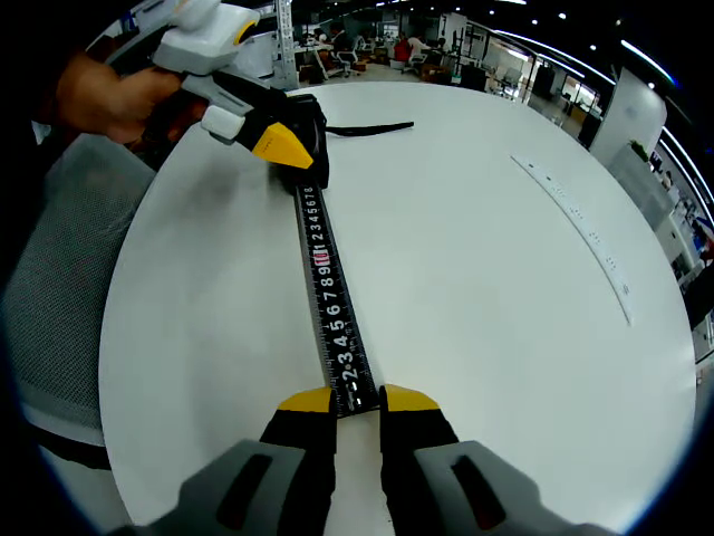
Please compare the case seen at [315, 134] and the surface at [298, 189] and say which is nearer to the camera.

The case seen at [315, 134]

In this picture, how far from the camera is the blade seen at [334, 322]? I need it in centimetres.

Approx. 13.2 centimetres

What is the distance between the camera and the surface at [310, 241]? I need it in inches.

Approx. 6.6 inches

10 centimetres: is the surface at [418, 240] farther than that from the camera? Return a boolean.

True

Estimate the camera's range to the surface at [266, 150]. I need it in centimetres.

Approx. 15.2 centimetres

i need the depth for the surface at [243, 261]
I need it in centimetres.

Approx. 17.0 centimetres

